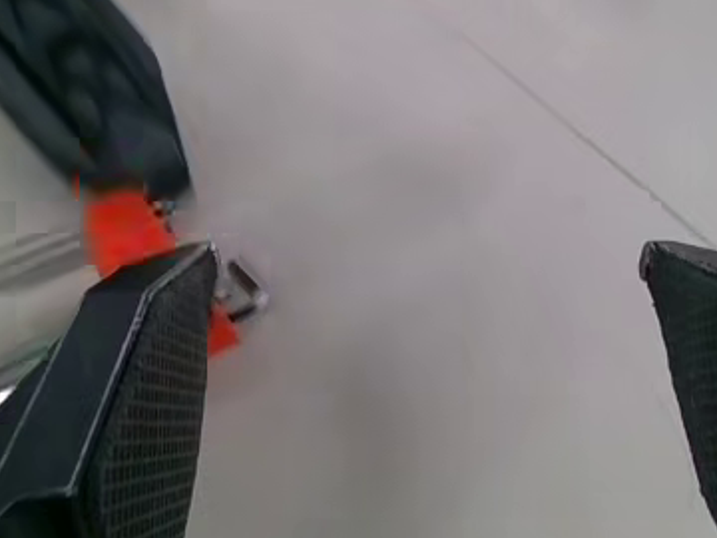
What's the z-distance of the surface at 26,413 from the camera? Answer in a sentence. Answer: Looking through the camera, the surface at 26,413 is about 6.4 centimeters away.
In this picture, how far from the camera is the surface at 690,206? Answer in a sentence. Answer: As far as I can tell, the surface at 690,206 is 33.0 centimeters from the camera.
What's the depth to the surface at 566,136? Answer in a sentence. Answer: The surface at 566,136 sits 33.3 centimeters from the camera.
Farther one, the surface at 78,339 or the surface at 20,16? Answer in a sentence. Answer: For the surface at 78,339 versus the surface at 20,16, the deeper object is the surface at 20,16.
Would you say the surface at 457,84 lies more than 71 centimeters from where the camera is? Return a boolean. Answer: False
Determine the distance from the surface at 194,315 to the surface at 690,206. Reply in plain English. Answer: Straight-line distance, the surface at 194,315 to the surface at 690,206: 28.8 centimeters.
What is the depth value of the surface at 194,315? Answer in a sentence. Answer: The surface at 194,315 has a depth from the camera of 9.0 centimeters.
